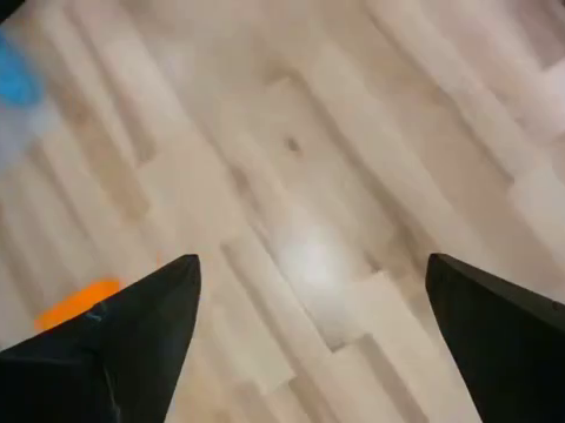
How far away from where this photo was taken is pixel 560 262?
329mm

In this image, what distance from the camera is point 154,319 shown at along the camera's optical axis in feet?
0.250

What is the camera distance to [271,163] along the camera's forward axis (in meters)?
0.413

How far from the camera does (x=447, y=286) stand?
9.6cm

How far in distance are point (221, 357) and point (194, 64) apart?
33.6 cm

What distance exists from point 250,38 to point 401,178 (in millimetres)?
227

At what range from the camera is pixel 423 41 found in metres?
0.368

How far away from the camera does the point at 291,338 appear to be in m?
0.402

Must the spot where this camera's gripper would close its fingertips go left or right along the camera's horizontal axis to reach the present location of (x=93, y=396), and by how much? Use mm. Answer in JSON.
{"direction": "left", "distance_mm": 40}

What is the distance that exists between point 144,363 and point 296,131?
35.4 centimetres

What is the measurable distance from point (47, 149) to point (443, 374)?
0.539 metres

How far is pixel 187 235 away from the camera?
1.452ft

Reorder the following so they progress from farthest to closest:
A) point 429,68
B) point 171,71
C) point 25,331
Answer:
point 25,331, point 171,71, point 429,68

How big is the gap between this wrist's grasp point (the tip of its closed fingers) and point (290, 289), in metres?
0.302

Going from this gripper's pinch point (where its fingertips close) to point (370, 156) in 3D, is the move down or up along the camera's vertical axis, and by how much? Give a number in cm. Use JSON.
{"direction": "up", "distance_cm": 7.2}

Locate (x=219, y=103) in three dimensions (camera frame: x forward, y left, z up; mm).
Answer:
(434, 71, 122)

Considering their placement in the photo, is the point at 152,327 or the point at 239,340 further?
the point at 239,340

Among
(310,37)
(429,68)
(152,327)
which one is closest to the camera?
(152,327)

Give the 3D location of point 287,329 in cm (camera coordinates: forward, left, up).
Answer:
(40.3, -0.6, -12.4)

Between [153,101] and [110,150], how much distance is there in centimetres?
8.5

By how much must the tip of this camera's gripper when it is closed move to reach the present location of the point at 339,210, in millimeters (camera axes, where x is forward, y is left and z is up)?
(281, -46, 18)

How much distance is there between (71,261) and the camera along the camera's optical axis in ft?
1.618

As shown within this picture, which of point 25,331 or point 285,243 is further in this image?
point 25,331

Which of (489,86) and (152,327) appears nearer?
(152,327)

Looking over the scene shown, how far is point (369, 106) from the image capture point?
38.3cm

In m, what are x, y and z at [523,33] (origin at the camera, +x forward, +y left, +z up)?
(0.342, -0.219, 0.162)

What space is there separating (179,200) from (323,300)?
0.652 ft
